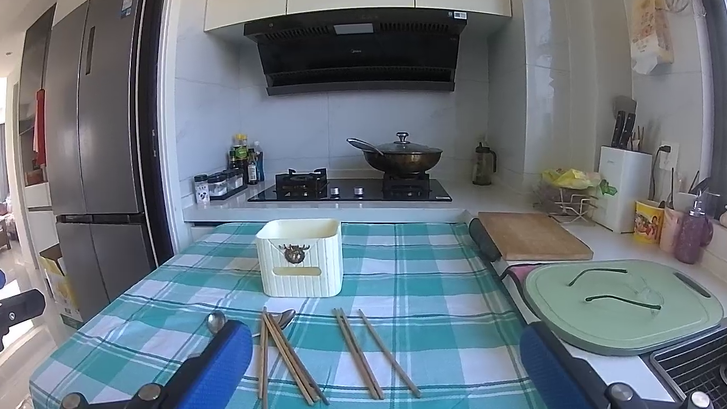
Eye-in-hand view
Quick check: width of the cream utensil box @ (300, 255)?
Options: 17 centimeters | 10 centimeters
17 centimeters
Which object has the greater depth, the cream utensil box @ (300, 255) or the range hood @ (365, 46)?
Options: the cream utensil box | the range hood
the range hood
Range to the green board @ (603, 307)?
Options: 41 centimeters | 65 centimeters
41 centimeters
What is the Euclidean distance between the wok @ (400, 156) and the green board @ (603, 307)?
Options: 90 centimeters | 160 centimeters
90 centimeters
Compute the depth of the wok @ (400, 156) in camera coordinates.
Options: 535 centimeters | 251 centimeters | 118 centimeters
118 centimeters
